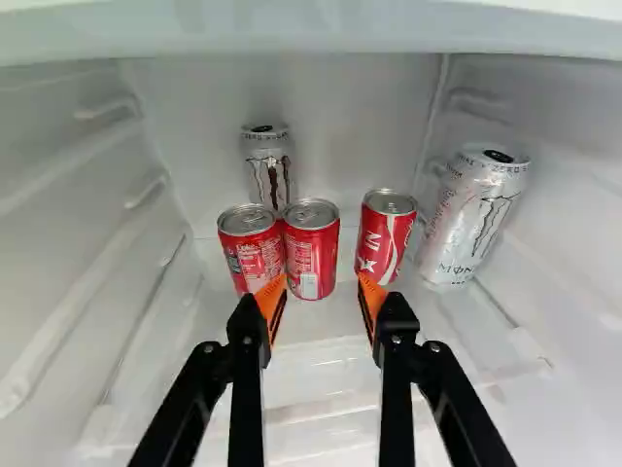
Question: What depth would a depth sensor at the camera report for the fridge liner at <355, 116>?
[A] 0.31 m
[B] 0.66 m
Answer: A

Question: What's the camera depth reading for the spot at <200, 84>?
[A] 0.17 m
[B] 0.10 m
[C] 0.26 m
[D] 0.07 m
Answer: C

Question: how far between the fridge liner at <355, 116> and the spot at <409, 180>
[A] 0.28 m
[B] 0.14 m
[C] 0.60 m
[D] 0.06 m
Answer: B

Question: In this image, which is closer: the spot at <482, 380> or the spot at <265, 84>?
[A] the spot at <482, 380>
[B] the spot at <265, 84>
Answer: A

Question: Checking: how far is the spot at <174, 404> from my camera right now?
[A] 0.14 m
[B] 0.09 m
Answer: B

